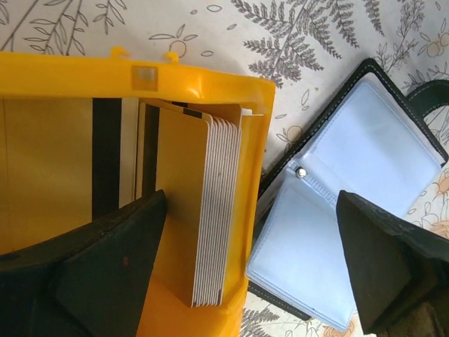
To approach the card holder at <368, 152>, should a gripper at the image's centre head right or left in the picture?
Right

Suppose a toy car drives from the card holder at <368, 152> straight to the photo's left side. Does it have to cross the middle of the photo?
Yes

